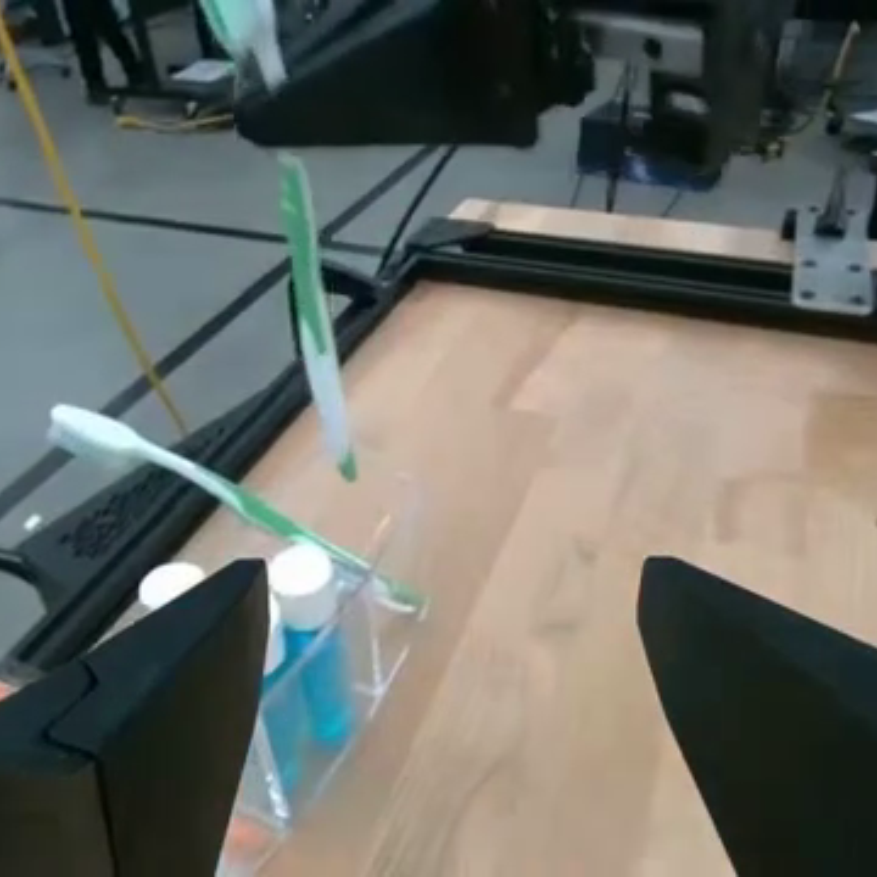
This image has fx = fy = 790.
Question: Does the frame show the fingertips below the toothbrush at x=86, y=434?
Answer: Yes.

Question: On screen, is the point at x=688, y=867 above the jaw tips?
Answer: No.

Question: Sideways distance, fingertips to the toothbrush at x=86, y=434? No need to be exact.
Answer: Around 0.11 m left.

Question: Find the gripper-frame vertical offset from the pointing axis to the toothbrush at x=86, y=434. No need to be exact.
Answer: Move the gripper 0.03 m down.

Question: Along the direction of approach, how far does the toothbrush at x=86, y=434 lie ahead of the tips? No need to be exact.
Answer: Roughly 0.16 m.

